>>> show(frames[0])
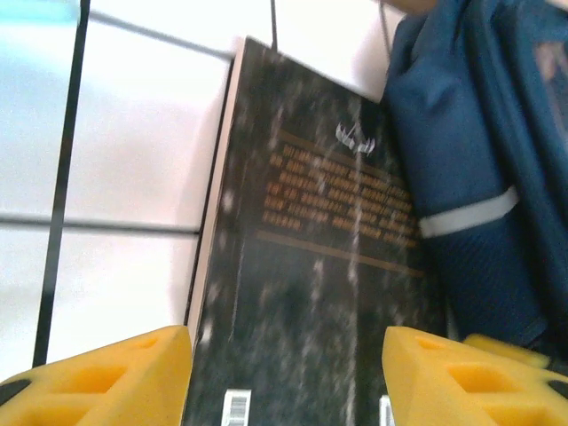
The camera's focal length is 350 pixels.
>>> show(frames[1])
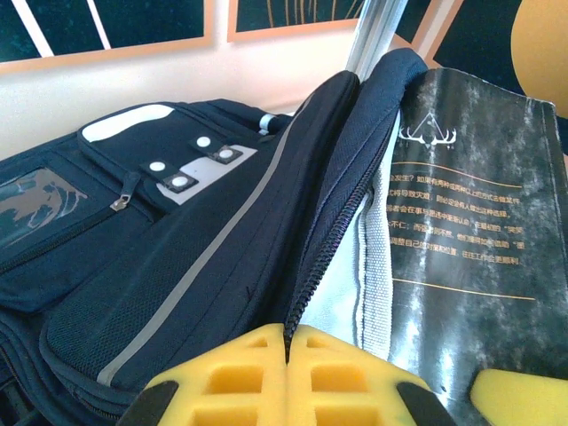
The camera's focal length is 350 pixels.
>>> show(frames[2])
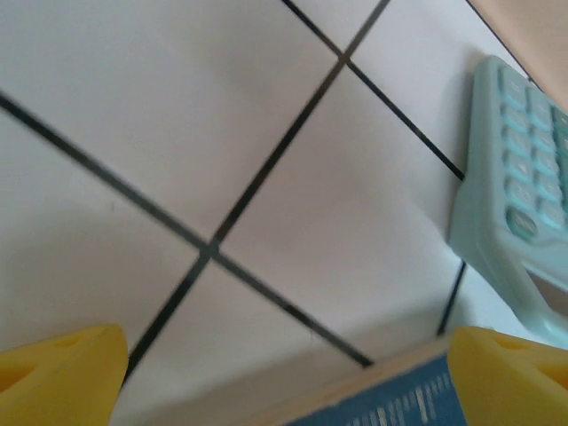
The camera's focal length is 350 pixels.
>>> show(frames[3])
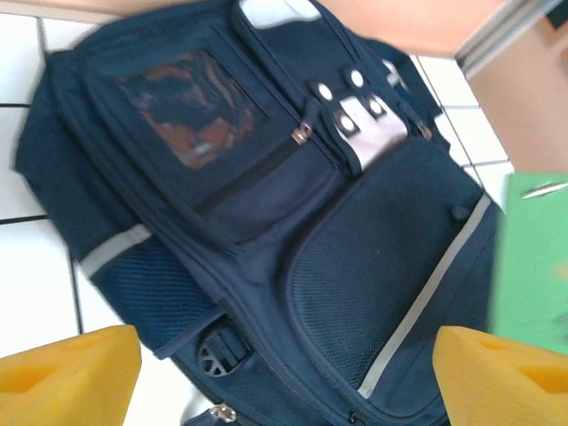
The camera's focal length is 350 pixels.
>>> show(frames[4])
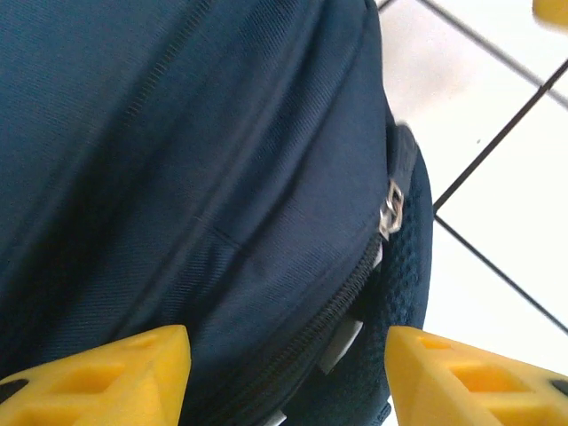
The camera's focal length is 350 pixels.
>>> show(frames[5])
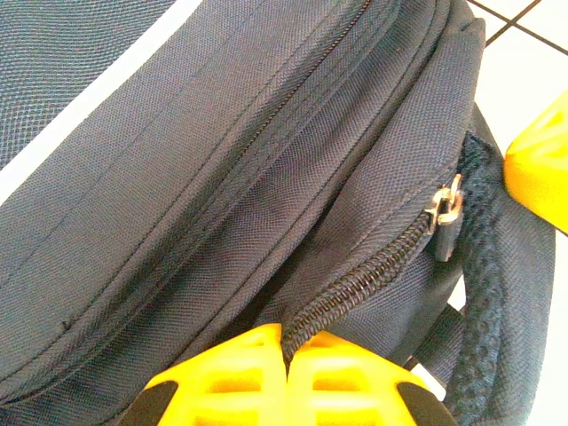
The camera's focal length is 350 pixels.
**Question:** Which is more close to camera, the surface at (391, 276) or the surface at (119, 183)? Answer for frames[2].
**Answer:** The surface at (119, 183).

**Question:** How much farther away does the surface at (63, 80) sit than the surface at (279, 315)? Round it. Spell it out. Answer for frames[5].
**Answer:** Three centimetres.

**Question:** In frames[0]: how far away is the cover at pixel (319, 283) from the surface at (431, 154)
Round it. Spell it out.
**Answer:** Ten centimetres.

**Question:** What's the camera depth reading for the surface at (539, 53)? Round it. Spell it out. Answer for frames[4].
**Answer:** Twenty centimetres.

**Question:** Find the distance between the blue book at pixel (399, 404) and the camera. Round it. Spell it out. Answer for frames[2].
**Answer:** Twelve centimetres.

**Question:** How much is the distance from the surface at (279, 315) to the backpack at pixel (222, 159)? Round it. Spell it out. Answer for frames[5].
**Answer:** Five centimetres.

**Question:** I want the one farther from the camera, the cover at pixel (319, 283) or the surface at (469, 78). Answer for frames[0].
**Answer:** The surface at (469, 78).

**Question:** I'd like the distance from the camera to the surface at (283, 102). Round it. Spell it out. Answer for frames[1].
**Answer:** Fifty-six centimetres.

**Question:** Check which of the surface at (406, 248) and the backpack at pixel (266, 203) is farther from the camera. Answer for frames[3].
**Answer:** The surface at (406, 248).

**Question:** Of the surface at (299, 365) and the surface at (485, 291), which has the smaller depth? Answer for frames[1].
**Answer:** The surface at (299, 365).

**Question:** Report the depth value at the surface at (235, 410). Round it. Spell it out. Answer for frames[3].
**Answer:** Twenty-three centimetres.

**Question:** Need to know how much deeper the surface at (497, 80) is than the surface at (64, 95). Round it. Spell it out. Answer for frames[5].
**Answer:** Nine centimetres.

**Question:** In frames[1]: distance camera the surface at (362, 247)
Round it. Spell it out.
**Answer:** Fourteen centimetres.

